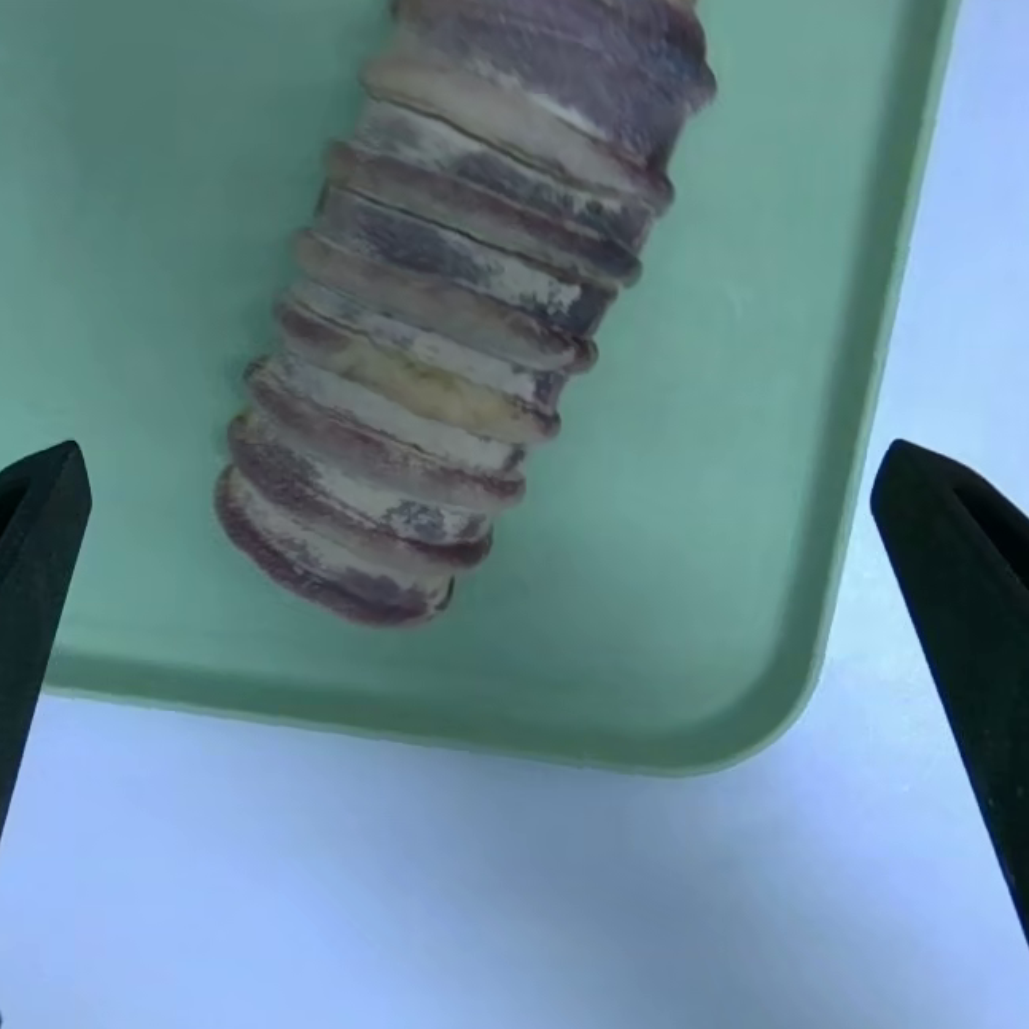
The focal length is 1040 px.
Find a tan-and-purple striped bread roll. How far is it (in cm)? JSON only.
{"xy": [539, 78], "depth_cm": 19.1}
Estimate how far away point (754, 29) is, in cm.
22.0
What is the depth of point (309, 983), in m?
0.298
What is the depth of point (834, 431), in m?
0.239
